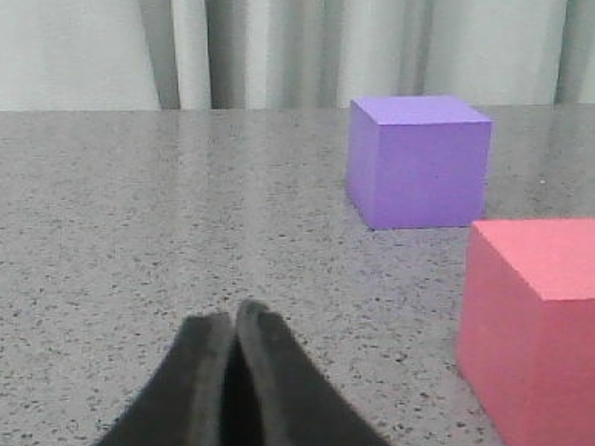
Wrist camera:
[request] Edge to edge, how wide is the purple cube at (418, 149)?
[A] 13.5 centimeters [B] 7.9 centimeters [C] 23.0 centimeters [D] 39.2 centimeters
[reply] B
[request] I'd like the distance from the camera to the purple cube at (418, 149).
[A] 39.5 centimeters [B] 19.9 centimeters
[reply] A
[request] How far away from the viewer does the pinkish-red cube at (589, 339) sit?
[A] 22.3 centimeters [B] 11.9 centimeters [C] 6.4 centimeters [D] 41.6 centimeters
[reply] A
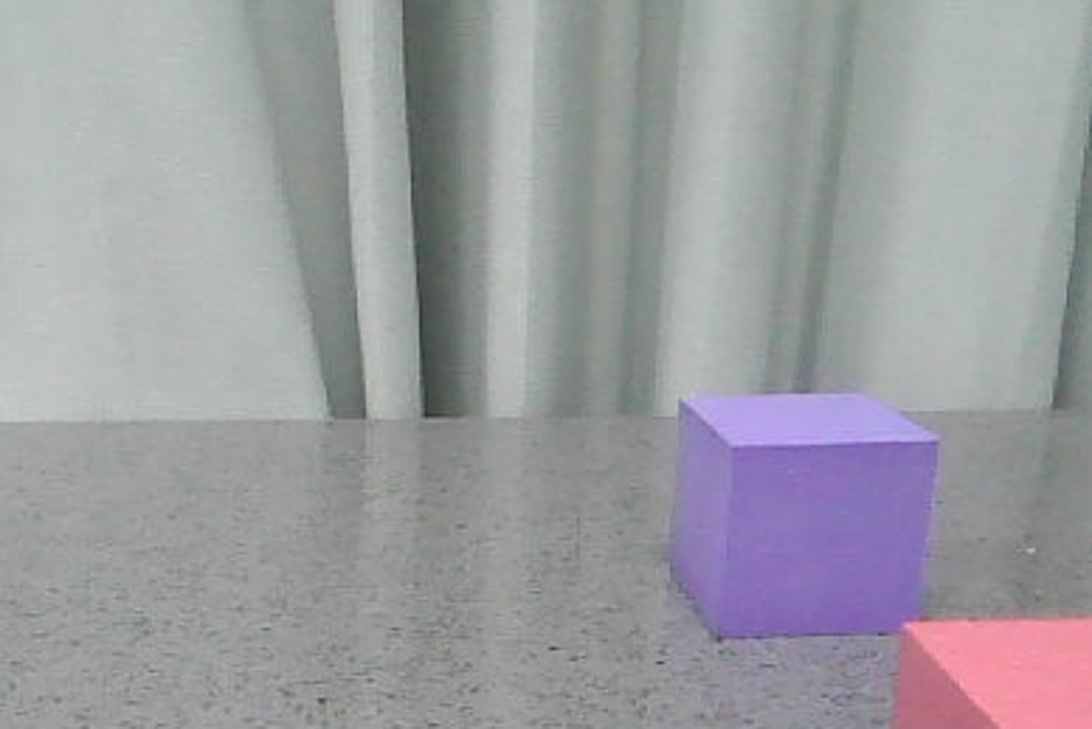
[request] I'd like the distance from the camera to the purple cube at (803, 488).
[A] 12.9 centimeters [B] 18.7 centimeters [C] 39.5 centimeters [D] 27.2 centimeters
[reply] C
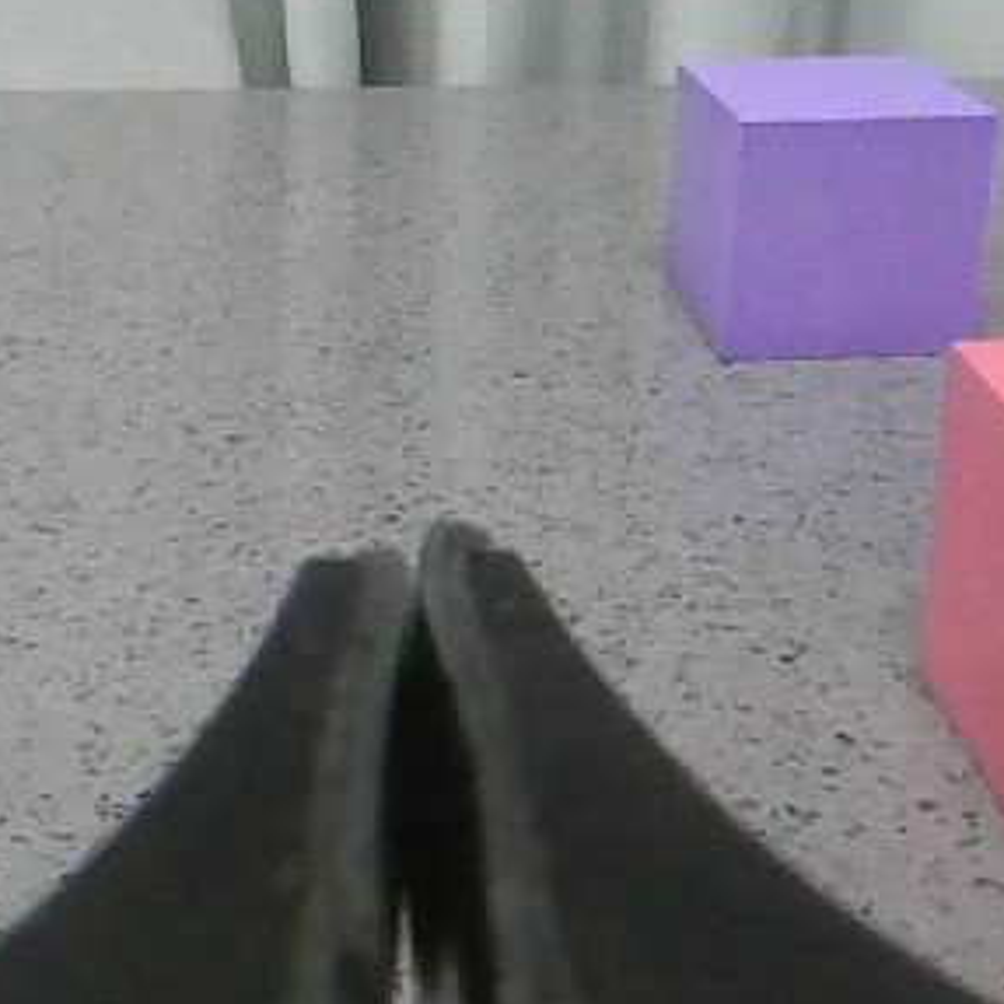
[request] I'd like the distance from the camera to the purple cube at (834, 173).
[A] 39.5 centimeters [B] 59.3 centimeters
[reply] A
